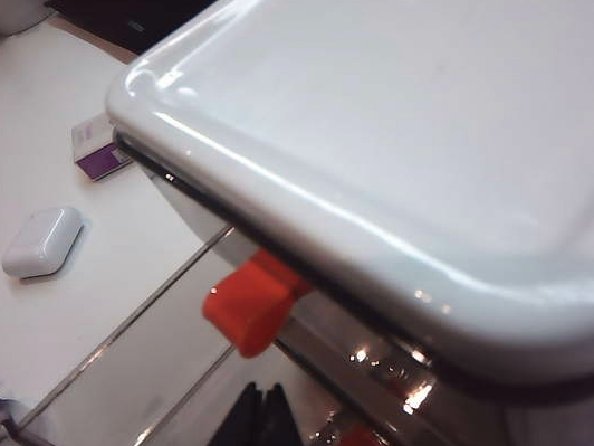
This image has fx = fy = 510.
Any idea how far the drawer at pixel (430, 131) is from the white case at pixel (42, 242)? Somewhere around 33.0 cm.
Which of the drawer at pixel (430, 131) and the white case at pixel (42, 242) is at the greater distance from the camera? The white case.
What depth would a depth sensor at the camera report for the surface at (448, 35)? Roughly 9.7 cm.
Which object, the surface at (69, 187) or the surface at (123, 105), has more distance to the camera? That's the surface at (69, 187).
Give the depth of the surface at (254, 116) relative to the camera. The surface at (254, 116) sits about 10.2 cm away.
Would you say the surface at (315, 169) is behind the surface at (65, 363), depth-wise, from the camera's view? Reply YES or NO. NO
